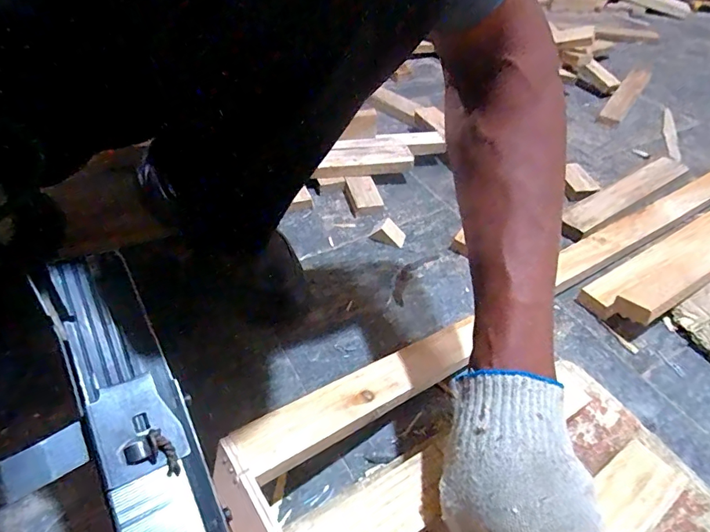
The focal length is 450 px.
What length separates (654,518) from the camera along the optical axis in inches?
12.93

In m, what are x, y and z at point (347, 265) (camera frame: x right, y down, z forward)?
(-0.009, -0.001, 0.543)

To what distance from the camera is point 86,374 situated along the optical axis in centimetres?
21.8

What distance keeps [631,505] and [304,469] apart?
242 mm

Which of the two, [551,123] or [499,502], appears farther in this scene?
[551,123]

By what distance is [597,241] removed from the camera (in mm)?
567

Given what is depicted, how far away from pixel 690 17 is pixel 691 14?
1.3 centimetres

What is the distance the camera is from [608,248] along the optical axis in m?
0.56

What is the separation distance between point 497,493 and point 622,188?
0.57 m

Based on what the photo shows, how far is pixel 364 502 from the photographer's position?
28.8 centimetres

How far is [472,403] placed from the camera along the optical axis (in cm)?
27.6

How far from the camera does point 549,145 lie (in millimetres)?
305

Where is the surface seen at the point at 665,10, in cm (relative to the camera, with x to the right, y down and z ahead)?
(90.3, -74.6, 135.6)

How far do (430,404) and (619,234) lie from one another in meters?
0.34

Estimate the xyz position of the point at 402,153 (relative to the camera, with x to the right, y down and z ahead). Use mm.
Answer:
(69, -163, 656)

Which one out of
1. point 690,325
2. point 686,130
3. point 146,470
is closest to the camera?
point 146,470

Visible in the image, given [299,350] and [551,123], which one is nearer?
[551,123]

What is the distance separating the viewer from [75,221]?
1.392ft

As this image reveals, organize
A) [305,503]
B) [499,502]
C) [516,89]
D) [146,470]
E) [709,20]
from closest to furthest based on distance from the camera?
[146,470]
[499,502]
[516,89]
[305,503]
[709,20]

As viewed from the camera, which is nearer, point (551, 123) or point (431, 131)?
point (551, 123)

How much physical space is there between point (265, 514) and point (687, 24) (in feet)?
5.58

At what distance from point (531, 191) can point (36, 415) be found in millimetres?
435

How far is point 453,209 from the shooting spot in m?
0.63
